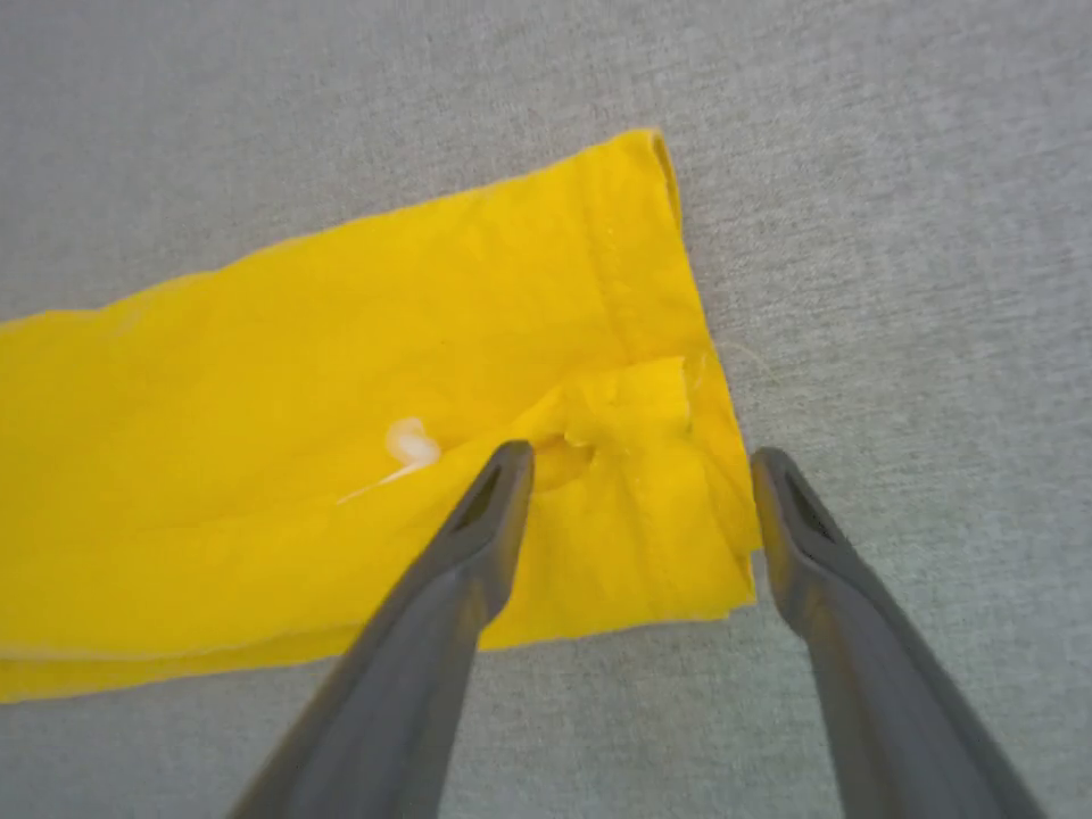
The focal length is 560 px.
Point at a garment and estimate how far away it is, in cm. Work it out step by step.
Location: (156, 530)
Endpoints: (271, 248), (328, 654)
Apparent size = sqrt((328 - 271)^2 + (654 - 248)^2) = 410 px
True size ≈ 9.6 cm
Distance from the camera = focal length * true size / apparent size = 560 * 9.6 / 410 = 13.1 cm
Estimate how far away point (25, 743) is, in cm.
16.8
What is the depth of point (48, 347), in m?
0.144
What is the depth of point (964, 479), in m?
0.104
